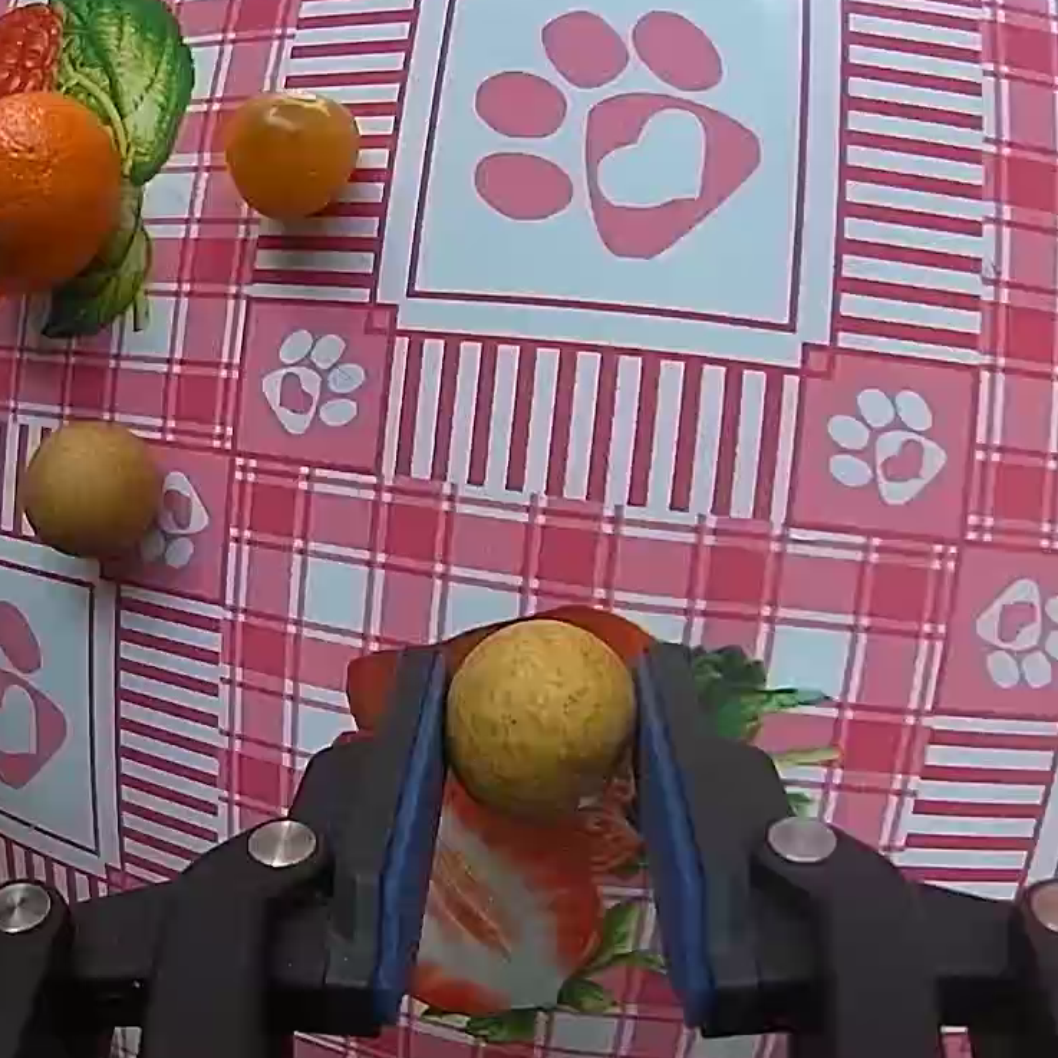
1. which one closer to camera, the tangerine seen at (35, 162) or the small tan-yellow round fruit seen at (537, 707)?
small tan-yellow round fruit
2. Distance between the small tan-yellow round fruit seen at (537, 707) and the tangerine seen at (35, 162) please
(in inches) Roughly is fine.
5
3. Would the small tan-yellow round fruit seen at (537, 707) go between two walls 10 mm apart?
No
